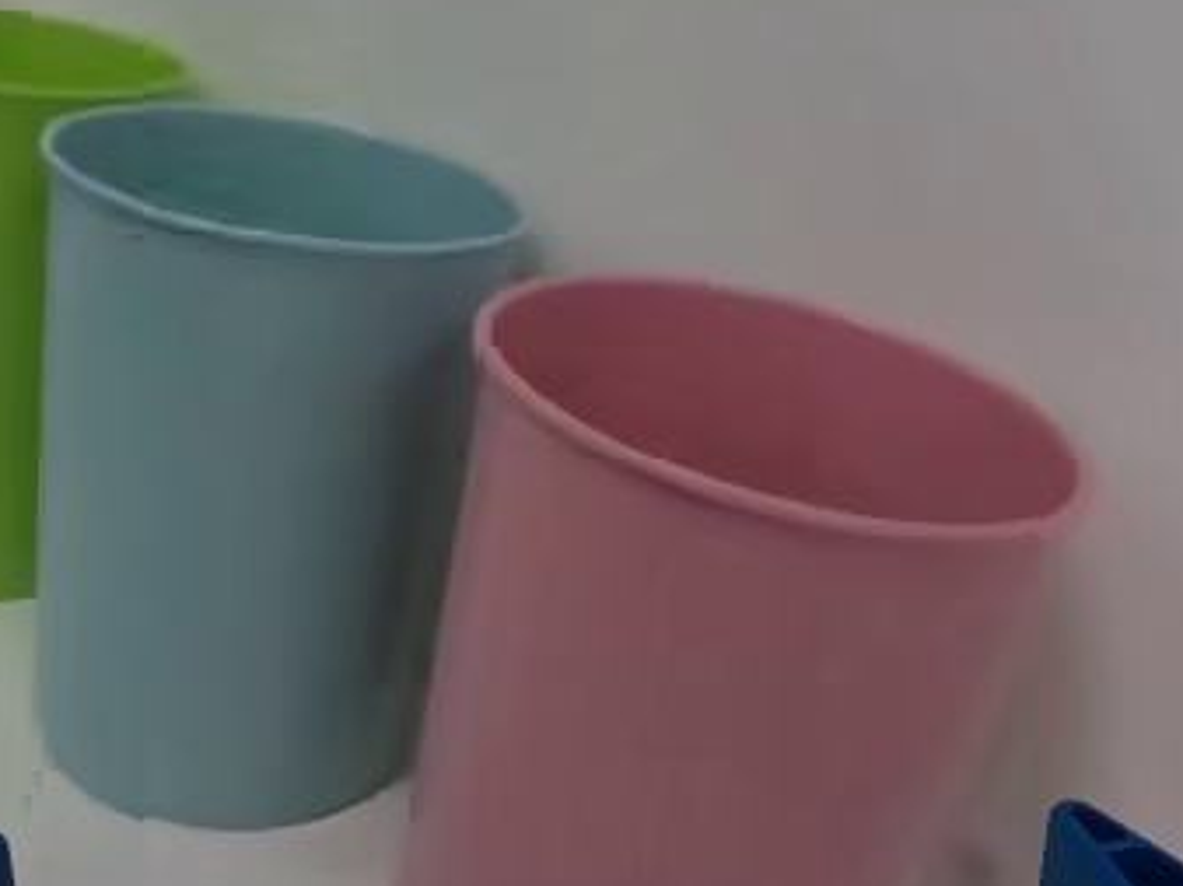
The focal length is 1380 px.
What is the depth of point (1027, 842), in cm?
45.3
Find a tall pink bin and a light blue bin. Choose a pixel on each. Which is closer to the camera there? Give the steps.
Tall pink bin: pixel (712, 649), depth ≈ 30.9 cm
Light blue bin: pixel (257, 400), depth ≈ 41.6 cm
Depths: 30.9 < 41.6
Closer to the camera: tall pink bin
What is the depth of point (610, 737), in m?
0.329
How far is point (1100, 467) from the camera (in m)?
0.413
